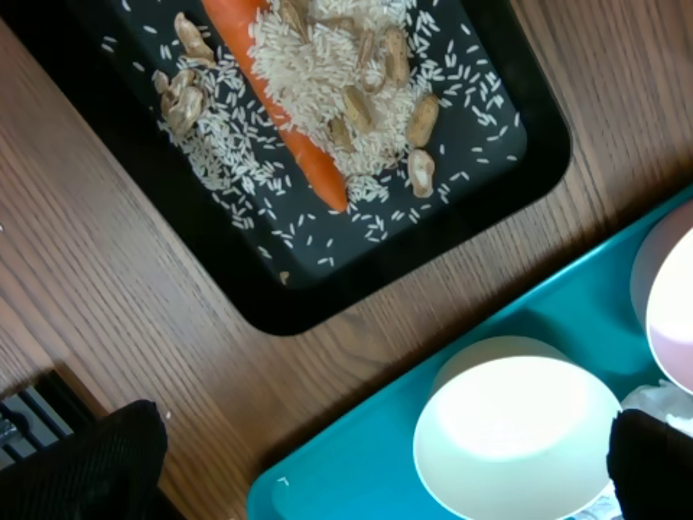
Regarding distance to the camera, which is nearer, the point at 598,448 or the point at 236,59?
the point at 236,59

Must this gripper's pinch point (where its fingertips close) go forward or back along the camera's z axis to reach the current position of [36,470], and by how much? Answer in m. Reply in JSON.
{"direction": "back", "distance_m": 0.027}

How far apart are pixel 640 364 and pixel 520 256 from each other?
4.30 inches

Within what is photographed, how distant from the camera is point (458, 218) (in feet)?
0.846

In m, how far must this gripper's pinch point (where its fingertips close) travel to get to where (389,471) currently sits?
0.264

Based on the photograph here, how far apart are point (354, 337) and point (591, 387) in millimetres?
143

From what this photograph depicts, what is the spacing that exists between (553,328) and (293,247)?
16.5 centimetres

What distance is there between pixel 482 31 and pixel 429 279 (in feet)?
0.448

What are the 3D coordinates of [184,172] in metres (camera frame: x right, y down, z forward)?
(-0.089, -0.048, 0.267)

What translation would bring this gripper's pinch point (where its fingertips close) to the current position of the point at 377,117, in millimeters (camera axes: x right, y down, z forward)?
(8, -106, 142)

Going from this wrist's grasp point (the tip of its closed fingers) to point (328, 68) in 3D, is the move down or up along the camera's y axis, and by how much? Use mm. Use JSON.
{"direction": "up", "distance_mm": 123}

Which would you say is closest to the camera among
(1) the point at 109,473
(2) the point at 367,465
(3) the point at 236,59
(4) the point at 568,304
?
(1) the point at 109,473

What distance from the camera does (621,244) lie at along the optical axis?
9.98 inches

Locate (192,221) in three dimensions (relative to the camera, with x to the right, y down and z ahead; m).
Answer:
(-0.081, -0.020, 0.257)

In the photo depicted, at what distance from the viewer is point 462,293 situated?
28.0 cm

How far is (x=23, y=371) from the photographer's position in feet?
1.095

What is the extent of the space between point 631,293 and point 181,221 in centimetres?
24.9

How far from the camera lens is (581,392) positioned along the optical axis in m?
0.272

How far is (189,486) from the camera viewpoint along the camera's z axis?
35.7 centimetres

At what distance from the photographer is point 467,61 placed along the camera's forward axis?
232 millimetres

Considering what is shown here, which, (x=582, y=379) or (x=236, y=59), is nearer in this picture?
(x=236, y=59)

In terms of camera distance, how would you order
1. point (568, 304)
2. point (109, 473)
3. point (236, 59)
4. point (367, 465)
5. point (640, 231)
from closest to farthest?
point (109, 473) < point (236, 59) < point (640, 231) < point (568, 304) < point (367, 465)

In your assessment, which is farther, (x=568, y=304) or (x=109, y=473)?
(x=568, y=304)

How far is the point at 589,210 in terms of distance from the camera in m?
0.253

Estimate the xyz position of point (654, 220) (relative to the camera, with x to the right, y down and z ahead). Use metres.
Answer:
(0.170, -0.022, 0.243)

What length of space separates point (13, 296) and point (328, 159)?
225 millimetres

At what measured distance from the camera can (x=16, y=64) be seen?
262mm
